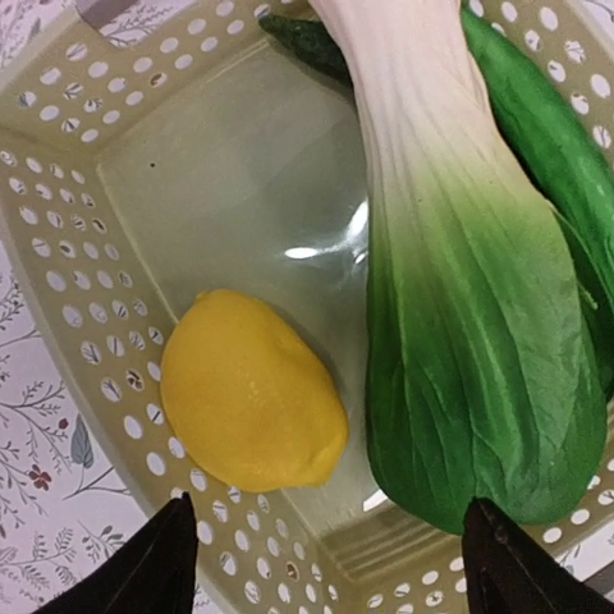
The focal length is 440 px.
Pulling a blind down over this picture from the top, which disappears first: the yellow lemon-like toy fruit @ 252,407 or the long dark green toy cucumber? the long dark green toy cucumber
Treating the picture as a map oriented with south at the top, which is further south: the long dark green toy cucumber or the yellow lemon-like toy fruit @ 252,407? the long dark green toy cucumber
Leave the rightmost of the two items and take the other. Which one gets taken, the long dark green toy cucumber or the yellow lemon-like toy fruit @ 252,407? the yellow lemon-like toy fruit
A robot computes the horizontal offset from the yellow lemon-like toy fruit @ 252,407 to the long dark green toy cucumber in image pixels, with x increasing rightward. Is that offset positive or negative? positive
